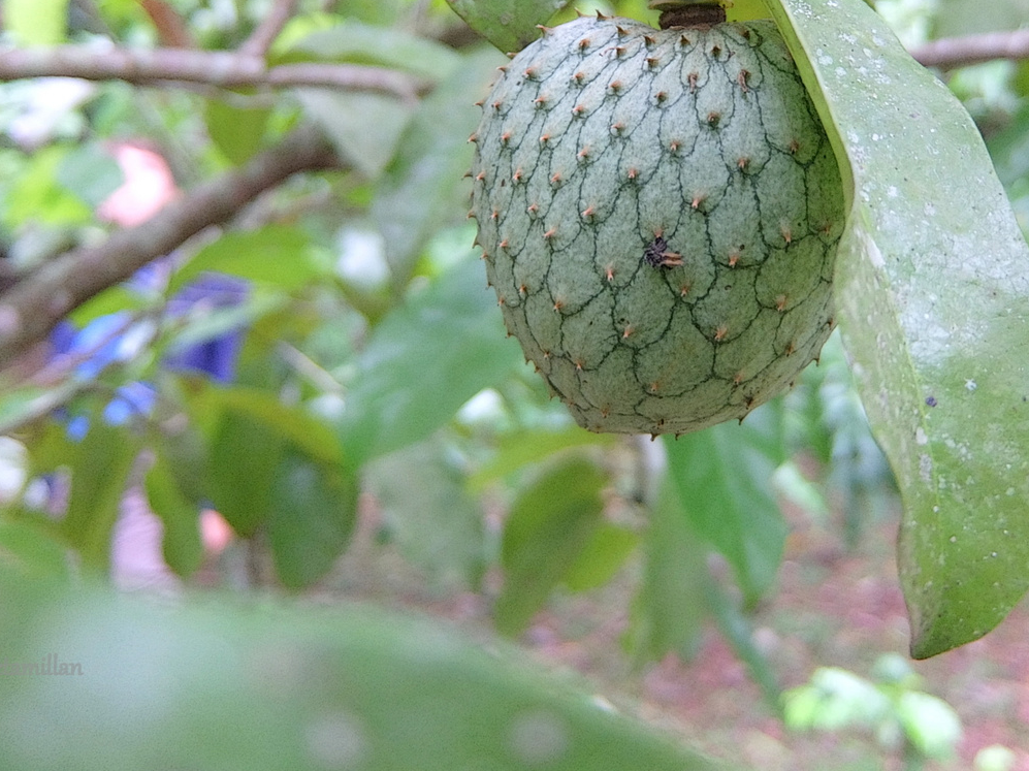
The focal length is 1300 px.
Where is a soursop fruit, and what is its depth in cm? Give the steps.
Location: (660, 220)
Opposite edges: (618, 21), (699, 428)
Size in pixels = √((699 − 618)² + (428 − 21)²) = 415 px
True size ≈ 10.1 cm
Depth = focal length × true size ÷ size in pixels = 1300 × 10.1 ÷ 415 = 31.6 cm
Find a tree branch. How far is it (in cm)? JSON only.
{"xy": [122, 257], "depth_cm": 60.3}
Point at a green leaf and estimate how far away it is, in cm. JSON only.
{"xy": [929, 308], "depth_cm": 25.2}
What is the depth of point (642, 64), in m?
0.32
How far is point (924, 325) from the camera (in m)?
0.25
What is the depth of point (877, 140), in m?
0.26
